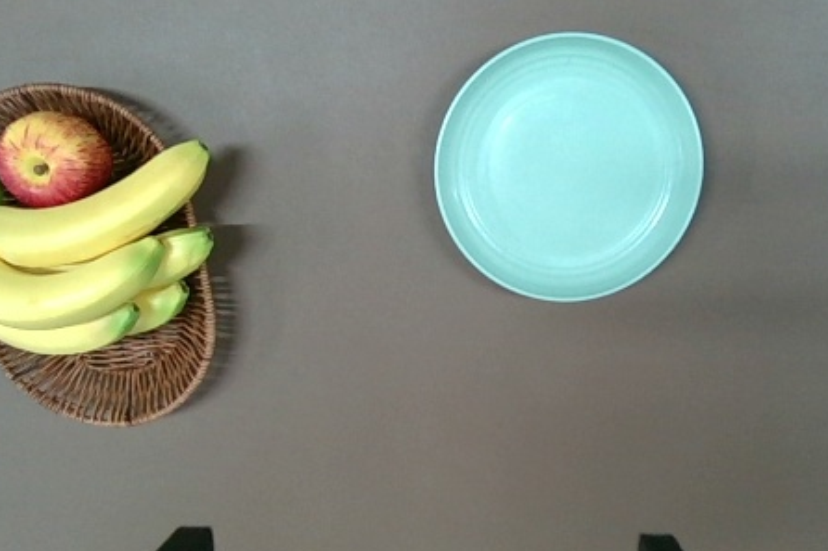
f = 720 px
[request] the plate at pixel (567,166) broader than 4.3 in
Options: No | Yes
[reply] Yes
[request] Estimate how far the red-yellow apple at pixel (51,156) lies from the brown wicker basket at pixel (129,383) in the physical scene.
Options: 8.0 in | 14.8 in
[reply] 8.0 in
